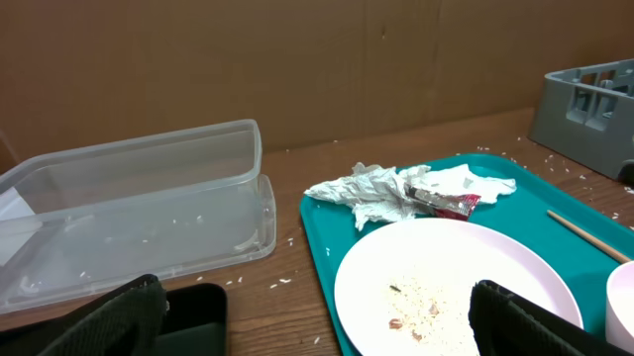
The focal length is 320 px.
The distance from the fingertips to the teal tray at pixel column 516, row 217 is 0.35 m.
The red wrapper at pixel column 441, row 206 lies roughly 0.29 m from the fingertips.
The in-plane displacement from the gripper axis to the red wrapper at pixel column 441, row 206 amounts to 0.13 m to the right and 0.11 m down.
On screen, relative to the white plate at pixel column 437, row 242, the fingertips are lower.
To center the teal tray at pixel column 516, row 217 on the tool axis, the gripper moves 0.23 m to the right and 0.13 m down.
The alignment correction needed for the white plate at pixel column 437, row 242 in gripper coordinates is 0.12 m to the right and 0.13 m down.
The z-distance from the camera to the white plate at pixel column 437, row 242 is 0.33 m.
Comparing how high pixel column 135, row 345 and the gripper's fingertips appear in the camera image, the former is lower.
